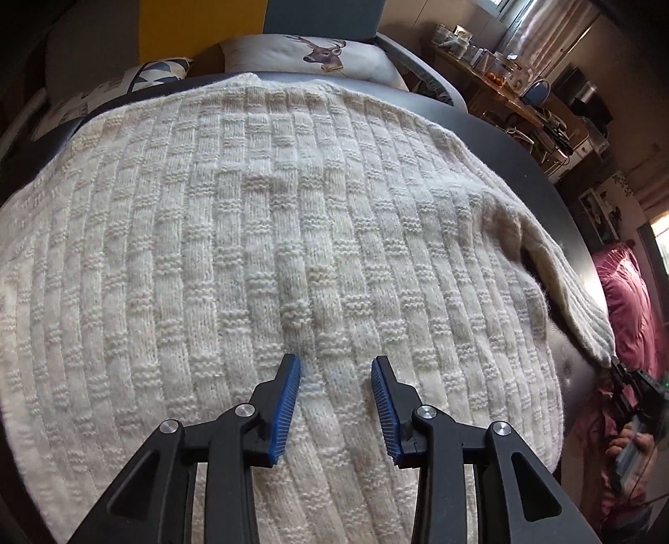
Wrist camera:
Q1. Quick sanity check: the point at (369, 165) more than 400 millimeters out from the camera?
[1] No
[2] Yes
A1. [1] No

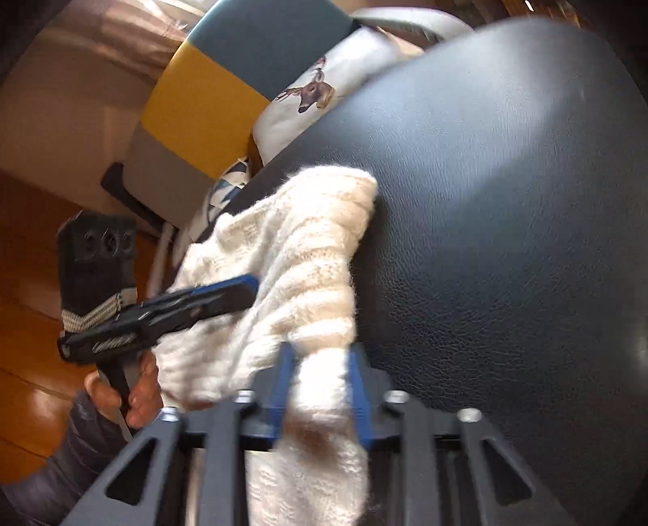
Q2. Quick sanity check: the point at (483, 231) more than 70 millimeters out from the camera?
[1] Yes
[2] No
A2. [1] Yes

